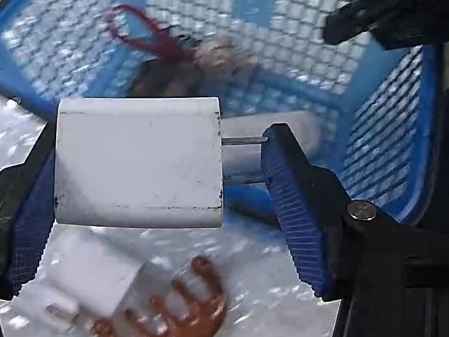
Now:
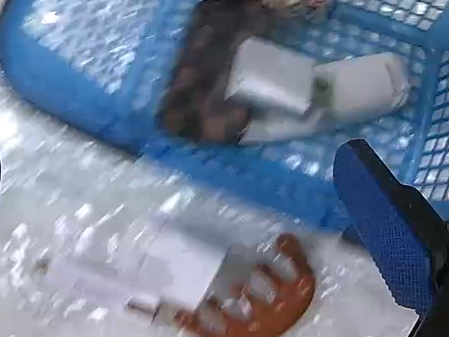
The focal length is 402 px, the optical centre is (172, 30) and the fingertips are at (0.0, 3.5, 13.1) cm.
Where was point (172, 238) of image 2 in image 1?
[94, 245]
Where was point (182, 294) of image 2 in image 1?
[99, 300]
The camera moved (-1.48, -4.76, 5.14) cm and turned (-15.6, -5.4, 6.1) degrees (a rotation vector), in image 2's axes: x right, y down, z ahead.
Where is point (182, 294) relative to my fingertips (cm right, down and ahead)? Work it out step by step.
Match in image 1: (99, 300)
Lens distortion: significant, but it mostly cancels in the depth
Without the rotation = (99, 300) rotated by (15.6, 5.4, -6.1) degrees = (164, 165)
Disparity in y = 165 - 294 = -129 px
Pixels from centre = 165 - 30 = 135 px
Depth = (focal length * move down - pixels from centre * move ahead) / disparity = (402 * (-4.76) - 135 * 5.14) / (-129) = (-1913.52 - 693.9) / (-129) = -2607.42 / (-129) = 20.2 cm
Right of the camera: about 0.6 cm
Down from the camera: about 15.7 cm
From the fingertips = (right, down, depth) - fingertips = (0.6, 15.7, 20.2) - (0.0, 3.5, 13.1) = (0.6, 12.2, 7.1) cm
Is that point where the fingertips would close? no
